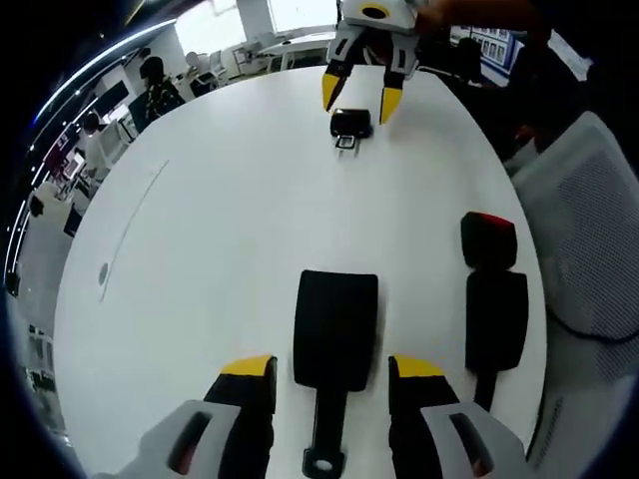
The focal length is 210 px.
Question: How far away from the viewer does point (168, 224) sit?
Answer: About 212 mm.

Question: depth from camera for point (191, 197)
Answer: About 226 mm.

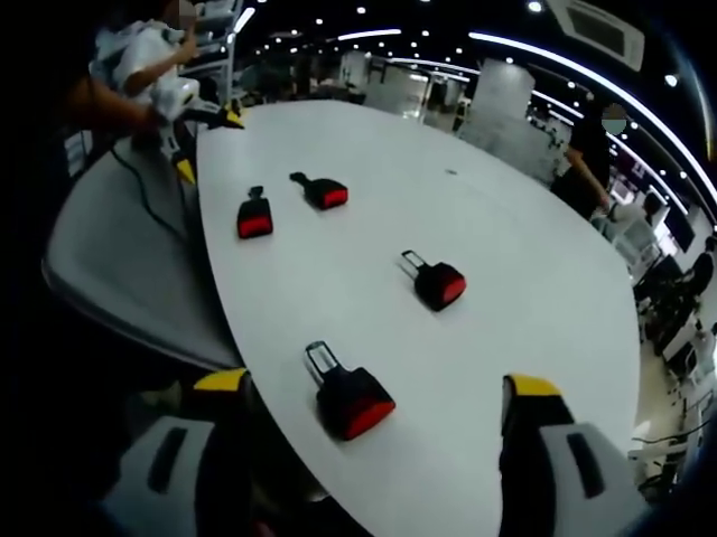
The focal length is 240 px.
Question: How far away from the viewer does point (317, 85) sit?
Answer: About 3842 mm.

Question: depth from camera for point (221, 113)
Answer: About 277 mm.

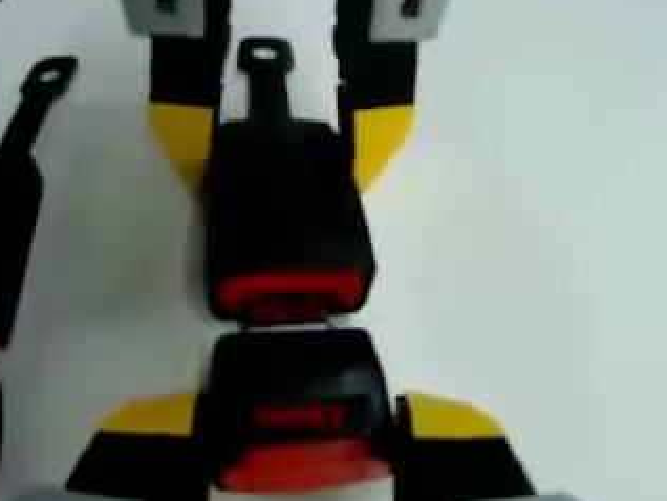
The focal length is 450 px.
Question: How far away from the viewer does point (59, 216) sit?
Answer: About 151 mm.

Question: depth from camera for point (152, 110)
Answer: About 123 mm.

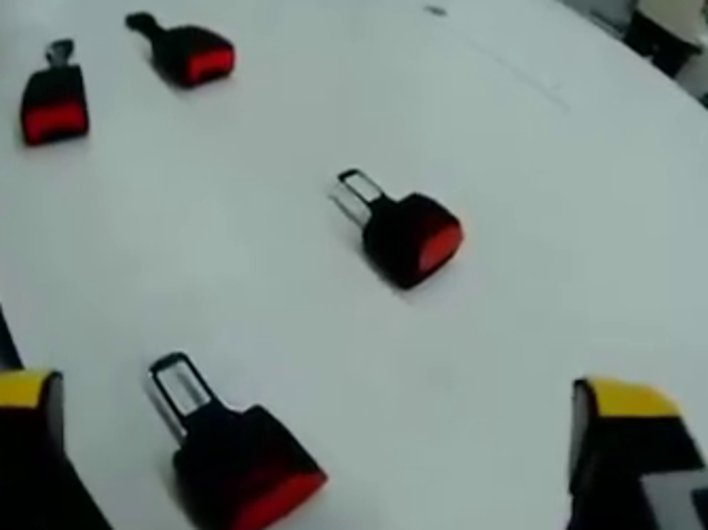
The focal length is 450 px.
Question: How far away from the viewer does point (343, 224) sit?
Answer: About 282 mm.

Question: depth from camera for point (168, 317)
Answer: About 213 mm.

